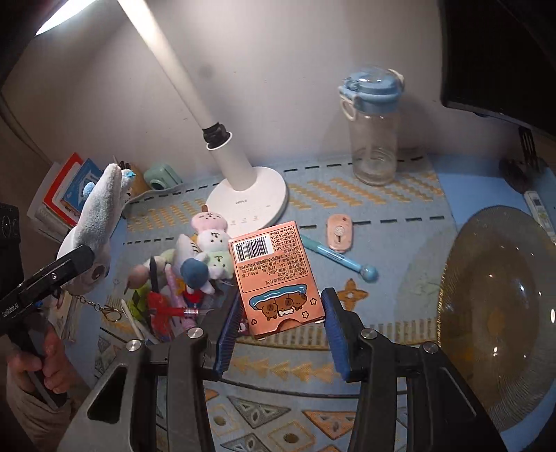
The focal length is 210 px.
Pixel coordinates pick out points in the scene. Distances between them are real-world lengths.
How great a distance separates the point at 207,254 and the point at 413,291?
0.879 ft

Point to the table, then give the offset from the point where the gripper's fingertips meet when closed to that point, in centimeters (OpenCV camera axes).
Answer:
[392,212], offset (16.0, -7.4, 15.4)

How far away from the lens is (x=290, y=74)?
24.6 centimetres

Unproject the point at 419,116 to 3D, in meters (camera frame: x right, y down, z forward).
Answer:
(0.227, -0.200, 0.258)

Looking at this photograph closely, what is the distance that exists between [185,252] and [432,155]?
1.482ft

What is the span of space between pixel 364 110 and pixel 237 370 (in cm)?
35.9

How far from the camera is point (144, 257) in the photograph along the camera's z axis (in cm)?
39.6

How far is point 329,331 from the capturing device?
9.4 centimetres

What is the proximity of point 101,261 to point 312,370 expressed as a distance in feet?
0.81

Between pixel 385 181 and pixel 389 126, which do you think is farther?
pixel 385 181

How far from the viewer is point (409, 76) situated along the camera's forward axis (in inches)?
8.07

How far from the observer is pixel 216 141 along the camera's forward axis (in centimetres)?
28.8

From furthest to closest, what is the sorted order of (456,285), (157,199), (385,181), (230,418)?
(157,199), (385,181), (230,418), (456,285)

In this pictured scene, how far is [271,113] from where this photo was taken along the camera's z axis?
31.0 centimetres

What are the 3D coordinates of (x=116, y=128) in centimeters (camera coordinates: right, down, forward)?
(-37.1, -24.5, 32.3)

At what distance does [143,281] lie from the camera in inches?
10.34

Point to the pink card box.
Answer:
(276, 278)

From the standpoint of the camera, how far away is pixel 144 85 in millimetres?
249

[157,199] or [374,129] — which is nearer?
[374,129]
